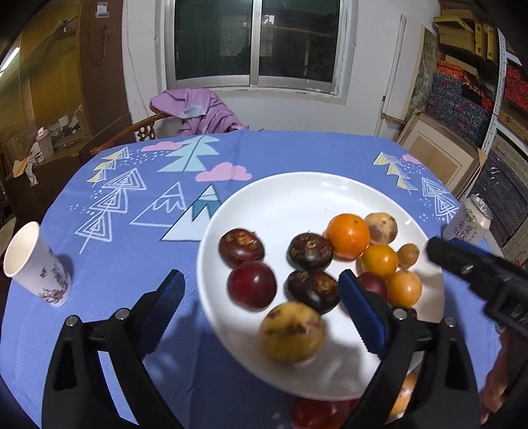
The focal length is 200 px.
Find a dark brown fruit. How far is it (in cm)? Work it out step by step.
Location: (239, 246)
Opposite edges: (219, 252), (260, 240)
Span in pixels = sqrt((260 - 219)^2 + (252 - 240)^2) = 43 px
Physical span ≈ 3.8 cm
Distance = focal length * physical span / span in pixels = 200 * 3.8 / 43 = 17.7 cm
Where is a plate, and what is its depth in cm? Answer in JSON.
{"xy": [279, 207], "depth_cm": 24.3}
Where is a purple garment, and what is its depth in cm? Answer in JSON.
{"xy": [204, 114], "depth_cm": 79.2}
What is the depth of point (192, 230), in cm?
22.8
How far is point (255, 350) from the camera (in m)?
0.120
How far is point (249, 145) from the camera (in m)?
0.371
